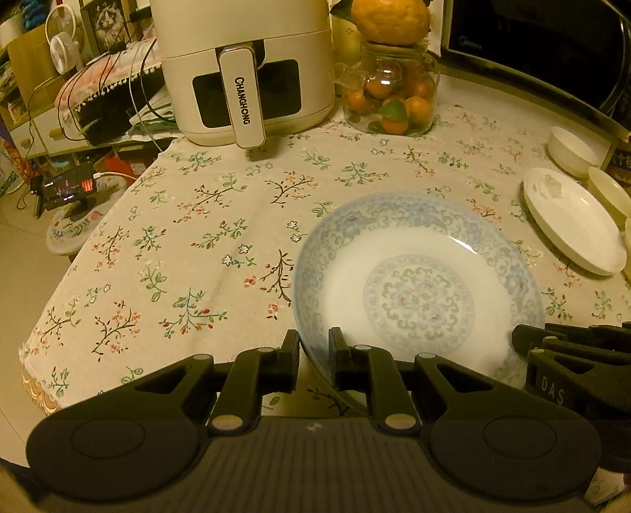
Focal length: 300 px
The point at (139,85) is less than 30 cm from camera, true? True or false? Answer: false
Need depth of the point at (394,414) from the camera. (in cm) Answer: 6.1 cm
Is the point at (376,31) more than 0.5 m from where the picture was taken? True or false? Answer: false
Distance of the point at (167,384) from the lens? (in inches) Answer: 3.0 in
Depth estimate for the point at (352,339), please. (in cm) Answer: 17.5 cm
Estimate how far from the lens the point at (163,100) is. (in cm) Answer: 61.7 cm
